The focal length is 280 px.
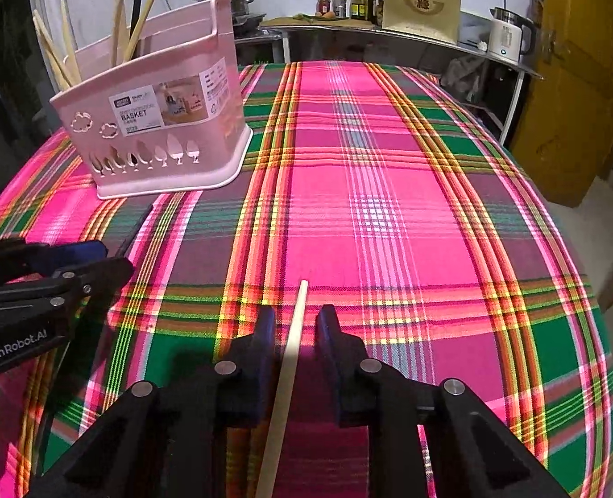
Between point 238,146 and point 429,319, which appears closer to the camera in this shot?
point 429,319

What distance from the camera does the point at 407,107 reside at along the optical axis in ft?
0.92

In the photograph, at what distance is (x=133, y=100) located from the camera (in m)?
0.14

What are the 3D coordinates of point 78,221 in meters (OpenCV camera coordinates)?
(-0.202, -0.024, 0.180)

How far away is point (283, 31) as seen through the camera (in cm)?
80.2

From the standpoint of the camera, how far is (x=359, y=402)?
0.220 ft

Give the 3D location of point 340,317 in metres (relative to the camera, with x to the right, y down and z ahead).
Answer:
(0.016, 0.033, 0.128)

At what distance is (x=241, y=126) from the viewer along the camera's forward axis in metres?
0.22

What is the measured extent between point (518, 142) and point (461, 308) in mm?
1408

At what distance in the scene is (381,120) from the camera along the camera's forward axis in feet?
0.84

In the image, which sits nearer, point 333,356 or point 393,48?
point 333,356

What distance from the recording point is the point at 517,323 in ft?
0.38

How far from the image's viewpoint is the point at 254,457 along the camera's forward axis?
8.8 cm

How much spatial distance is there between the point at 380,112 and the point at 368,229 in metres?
0.18

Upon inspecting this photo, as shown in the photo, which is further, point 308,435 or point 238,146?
point 238,146

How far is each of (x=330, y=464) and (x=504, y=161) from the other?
0.28m

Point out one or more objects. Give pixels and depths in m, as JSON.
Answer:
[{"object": "plaid tablecloth", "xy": [408, 197], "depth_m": 0.178}, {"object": "pale wooden chopstick", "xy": [285, 375], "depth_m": 0.110}]

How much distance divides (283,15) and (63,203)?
1.45 meters
